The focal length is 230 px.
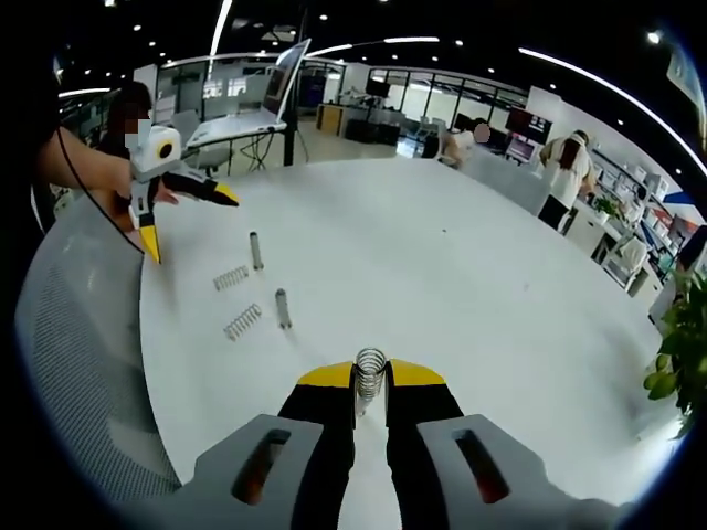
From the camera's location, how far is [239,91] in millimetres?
3317

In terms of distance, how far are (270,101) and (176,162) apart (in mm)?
483

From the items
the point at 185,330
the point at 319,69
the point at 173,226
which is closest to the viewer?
the point at 185,330

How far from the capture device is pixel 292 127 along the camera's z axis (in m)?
0.679

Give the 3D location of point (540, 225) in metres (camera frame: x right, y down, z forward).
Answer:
(0.712, -0.144, 0.732)

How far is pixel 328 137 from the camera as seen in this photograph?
4.327 metres

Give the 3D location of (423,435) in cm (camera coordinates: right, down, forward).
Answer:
(1.7, 4.8, 5.0)

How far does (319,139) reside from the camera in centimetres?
408.6

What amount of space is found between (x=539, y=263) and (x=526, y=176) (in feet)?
1.904

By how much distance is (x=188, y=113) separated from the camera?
134.7 cm

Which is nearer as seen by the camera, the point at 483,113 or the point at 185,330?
the point at 185,330

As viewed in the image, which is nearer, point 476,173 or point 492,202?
point 492,202

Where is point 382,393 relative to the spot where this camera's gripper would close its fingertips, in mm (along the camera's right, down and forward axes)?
(16, 73, 86)

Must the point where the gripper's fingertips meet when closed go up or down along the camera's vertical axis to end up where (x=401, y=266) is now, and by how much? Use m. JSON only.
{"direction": "up", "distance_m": 0.054}

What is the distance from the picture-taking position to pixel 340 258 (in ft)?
1.211

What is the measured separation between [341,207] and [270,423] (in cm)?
48.7

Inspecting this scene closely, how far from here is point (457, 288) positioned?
1.178ft

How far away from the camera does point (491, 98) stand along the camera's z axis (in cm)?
353.9

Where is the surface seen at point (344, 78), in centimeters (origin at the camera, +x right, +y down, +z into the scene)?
(-46.1, -453.3, 449.3)

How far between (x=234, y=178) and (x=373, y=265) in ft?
1.630

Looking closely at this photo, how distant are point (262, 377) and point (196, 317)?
121mm

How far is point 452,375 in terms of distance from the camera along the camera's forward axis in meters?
0.237

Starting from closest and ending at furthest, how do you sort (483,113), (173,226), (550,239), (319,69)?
1. (173,226)
2. (550,239)
3. (483,113)
4. (319,69)

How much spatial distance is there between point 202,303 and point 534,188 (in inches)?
46.51

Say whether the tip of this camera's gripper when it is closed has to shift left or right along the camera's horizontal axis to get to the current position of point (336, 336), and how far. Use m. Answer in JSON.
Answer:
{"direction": "left", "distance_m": 0.034}

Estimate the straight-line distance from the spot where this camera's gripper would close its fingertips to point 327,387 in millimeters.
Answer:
48

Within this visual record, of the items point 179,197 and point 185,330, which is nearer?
point 185,330
